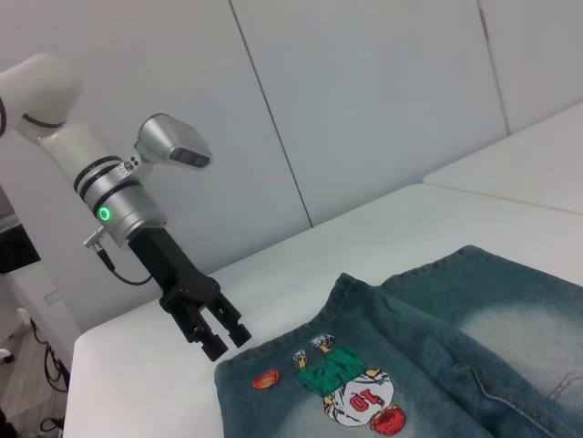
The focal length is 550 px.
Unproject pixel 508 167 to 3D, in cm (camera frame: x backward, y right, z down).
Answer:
(-82.8, 31.6, -7.8)

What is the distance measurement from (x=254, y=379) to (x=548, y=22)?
0.771m

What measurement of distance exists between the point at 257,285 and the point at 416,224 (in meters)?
0.232

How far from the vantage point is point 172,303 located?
51.5 centimetres

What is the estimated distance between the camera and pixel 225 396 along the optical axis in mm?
517

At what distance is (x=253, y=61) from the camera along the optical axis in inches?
31.92

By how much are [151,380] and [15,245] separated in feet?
3.166

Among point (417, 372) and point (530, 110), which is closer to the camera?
point (417, 372)

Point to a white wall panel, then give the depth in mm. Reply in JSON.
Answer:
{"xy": [364, 109], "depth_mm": 876}

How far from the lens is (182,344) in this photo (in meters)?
0.660

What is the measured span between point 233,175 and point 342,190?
0.183 meters

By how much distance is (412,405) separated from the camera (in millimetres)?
407

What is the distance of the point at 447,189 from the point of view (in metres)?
0.836

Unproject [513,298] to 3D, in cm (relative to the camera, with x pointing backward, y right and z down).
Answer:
(-50.0, 19.5, 7.1)

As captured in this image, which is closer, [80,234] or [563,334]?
[563,334]

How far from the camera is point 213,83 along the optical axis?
2.632ft

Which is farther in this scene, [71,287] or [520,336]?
[71,287]

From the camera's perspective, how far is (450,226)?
2.314 ft
